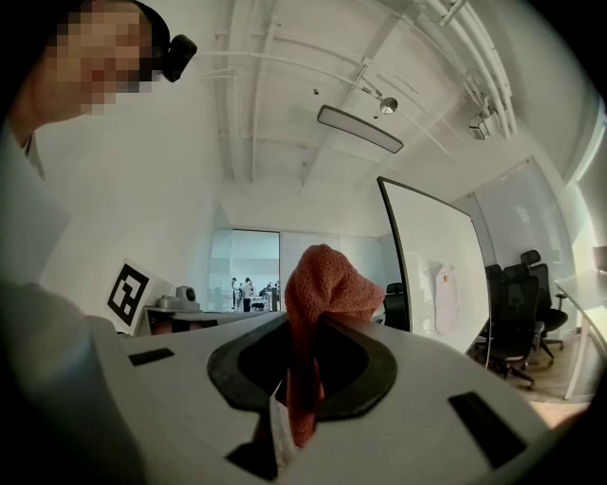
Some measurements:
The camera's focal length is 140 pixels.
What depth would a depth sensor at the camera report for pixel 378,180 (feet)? ~1.7ft
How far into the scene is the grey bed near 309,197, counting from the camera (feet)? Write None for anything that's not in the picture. None
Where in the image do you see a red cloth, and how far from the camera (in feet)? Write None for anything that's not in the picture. 321,285, 0.3ft
